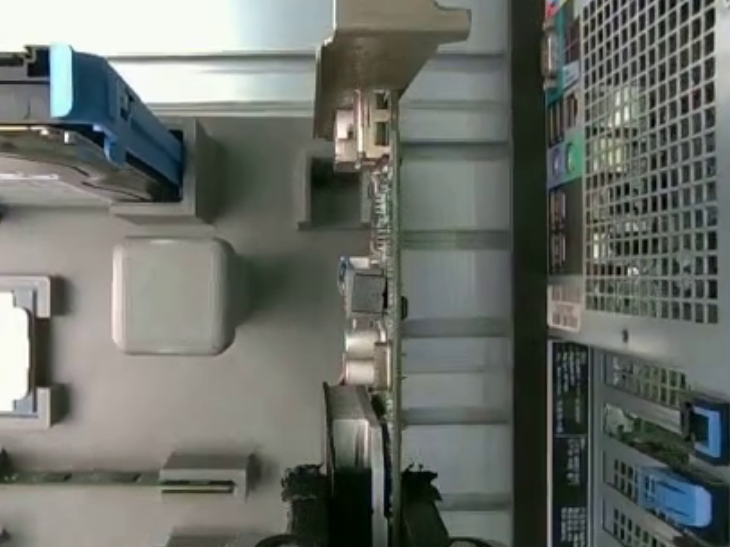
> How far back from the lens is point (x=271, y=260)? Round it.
Its depth is about 12 in.
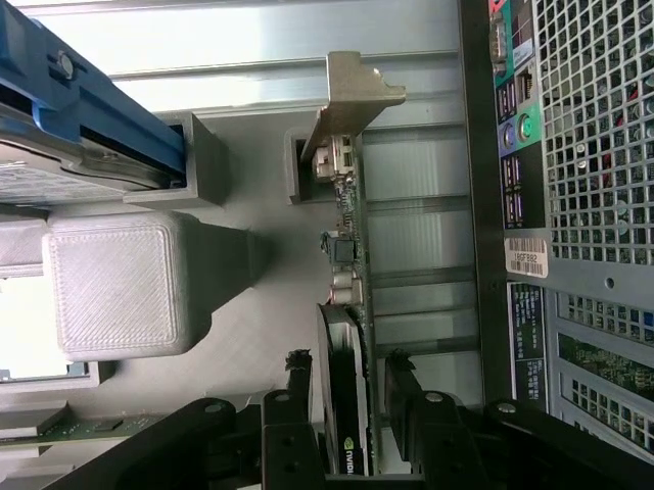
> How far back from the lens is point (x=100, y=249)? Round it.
Its depth is about 3 in.
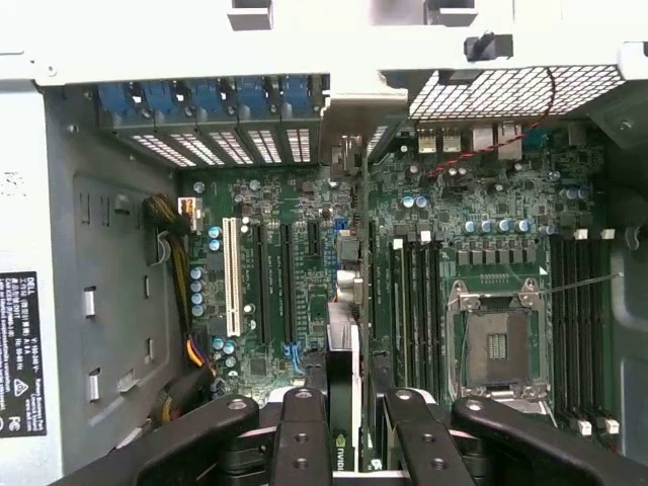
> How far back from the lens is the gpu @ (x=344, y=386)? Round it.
Its depth is about 5 in.
